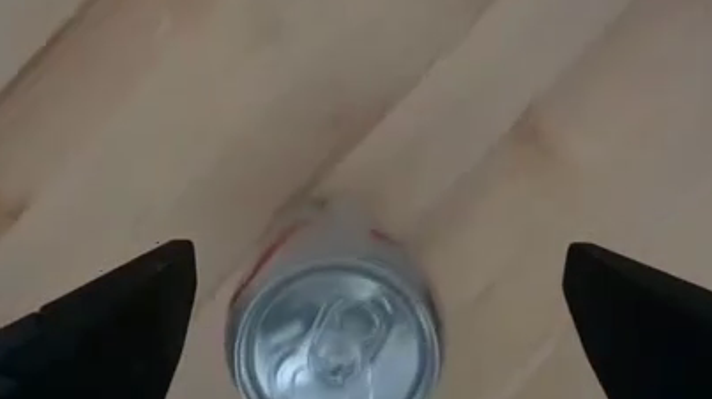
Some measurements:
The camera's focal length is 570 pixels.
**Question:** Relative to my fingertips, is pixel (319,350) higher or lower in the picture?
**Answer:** Lower

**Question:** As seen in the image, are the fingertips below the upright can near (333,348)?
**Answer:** No

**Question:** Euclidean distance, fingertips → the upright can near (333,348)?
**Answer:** About 5.8 centimetres

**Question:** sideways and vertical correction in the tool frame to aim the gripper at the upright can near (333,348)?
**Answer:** 1.0 centimetres left and 4.5 centimetres down

